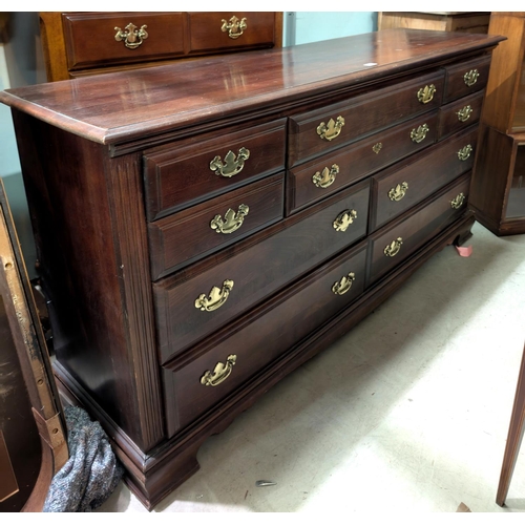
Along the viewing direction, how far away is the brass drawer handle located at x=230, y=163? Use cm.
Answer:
220.2 cm, roughly.
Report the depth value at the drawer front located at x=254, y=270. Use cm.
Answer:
It's about 241.6 cm away.
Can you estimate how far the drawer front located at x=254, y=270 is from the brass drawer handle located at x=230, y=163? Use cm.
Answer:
They're about 34.6 cm apart.
